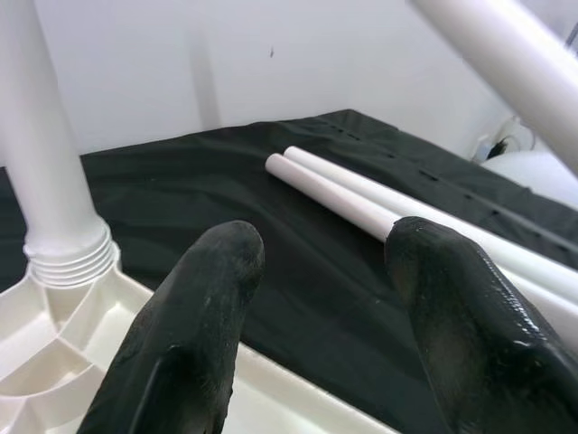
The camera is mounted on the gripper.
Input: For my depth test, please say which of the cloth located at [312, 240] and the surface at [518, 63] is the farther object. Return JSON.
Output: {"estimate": "cloth located at [312, 240]"}
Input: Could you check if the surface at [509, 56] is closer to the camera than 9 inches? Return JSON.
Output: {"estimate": true}
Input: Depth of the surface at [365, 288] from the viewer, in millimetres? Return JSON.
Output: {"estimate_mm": 319}
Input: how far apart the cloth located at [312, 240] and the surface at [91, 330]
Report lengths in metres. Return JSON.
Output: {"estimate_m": 0.204}
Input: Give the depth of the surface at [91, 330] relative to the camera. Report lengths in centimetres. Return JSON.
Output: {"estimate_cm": 24.0}
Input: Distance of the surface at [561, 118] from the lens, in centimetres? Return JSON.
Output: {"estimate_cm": 16.6}
